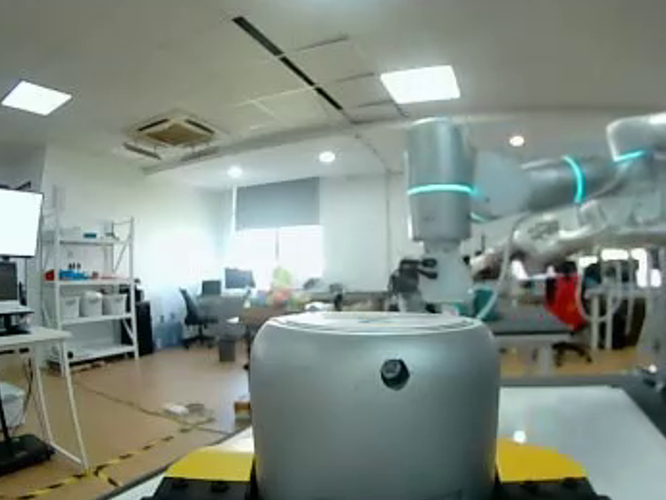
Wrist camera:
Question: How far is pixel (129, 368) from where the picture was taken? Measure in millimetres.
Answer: 4011 mm.

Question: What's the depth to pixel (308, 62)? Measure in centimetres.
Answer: 297.7 cm.

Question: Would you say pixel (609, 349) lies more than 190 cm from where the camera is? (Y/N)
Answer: Y.

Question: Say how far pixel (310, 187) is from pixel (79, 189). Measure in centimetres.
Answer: 307.0 cm.

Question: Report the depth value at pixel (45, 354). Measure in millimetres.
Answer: 3741 mm.

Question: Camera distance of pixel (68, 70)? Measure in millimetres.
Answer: 2562 mm.

